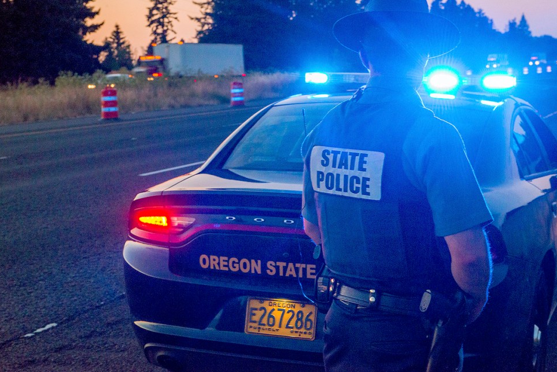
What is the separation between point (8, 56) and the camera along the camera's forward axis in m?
43.7

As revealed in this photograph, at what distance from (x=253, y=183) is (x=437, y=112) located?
1124 mm

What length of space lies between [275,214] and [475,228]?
1136 mm

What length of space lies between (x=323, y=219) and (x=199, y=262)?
964mm

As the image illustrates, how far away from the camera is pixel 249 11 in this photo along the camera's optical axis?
69.5m

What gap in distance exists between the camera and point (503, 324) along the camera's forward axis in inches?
99.4

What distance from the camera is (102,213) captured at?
290 inches

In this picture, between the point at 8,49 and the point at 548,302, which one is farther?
the point at 8,49

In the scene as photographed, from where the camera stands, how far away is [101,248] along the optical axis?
5959 mm

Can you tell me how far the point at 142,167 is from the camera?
1078 cm

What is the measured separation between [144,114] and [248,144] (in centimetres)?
1972

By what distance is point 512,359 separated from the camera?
8.69ft

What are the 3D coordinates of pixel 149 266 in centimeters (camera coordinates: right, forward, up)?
(-57, 296, -35)

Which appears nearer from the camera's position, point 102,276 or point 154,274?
point 154,274

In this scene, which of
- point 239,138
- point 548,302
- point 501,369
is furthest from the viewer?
point 239,138

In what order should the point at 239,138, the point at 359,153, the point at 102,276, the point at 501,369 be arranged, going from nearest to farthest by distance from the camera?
the point at 359,153 → the point at 501,369 → the point at 239,138 → the point at 102,276

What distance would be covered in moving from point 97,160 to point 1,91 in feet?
51.4

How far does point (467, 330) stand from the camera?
245cm

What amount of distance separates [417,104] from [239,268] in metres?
1.19

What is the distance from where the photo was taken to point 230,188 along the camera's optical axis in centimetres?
306

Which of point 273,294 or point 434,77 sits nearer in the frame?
point 273,294

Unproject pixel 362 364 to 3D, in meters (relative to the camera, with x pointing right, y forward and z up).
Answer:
(0.24, 1.91, -0.51)

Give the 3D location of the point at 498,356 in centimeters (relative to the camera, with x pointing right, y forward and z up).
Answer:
(83, 254, -64)
